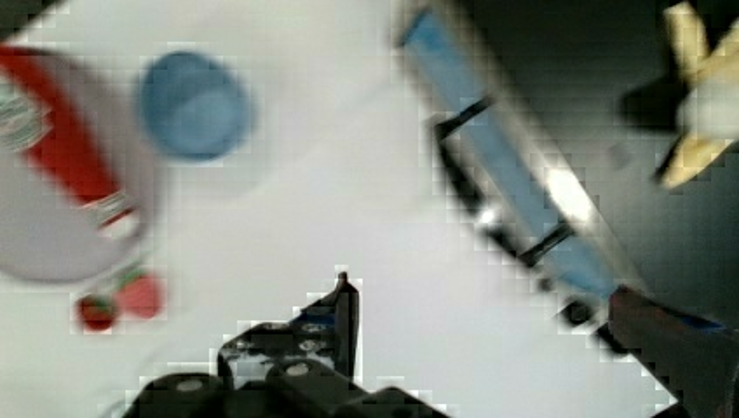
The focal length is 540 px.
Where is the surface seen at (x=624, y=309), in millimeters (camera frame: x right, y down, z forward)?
(70, 30, 153)

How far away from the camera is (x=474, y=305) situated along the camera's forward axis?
56.5cm

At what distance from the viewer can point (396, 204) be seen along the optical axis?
22.40 inches

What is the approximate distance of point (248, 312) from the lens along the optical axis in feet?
1.85

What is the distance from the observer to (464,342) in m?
0.56

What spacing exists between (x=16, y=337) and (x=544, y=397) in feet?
1.81

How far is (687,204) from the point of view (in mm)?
560

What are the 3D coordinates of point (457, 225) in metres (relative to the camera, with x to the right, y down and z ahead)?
(0.084, 0.024, 0.568)

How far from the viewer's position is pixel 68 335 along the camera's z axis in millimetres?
558

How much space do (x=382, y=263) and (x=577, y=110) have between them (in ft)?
0.85

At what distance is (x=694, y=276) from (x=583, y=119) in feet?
0.65

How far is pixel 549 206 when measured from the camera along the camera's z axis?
563 millimetres

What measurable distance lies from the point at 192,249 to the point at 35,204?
0.16 m

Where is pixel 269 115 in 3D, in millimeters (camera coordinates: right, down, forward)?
(-116, -93, 574)

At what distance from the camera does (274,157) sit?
1.874 ft

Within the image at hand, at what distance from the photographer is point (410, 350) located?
0.56 metres

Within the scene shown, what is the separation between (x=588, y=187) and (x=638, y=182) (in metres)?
0.05

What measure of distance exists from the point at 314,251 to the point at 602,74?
355 mm
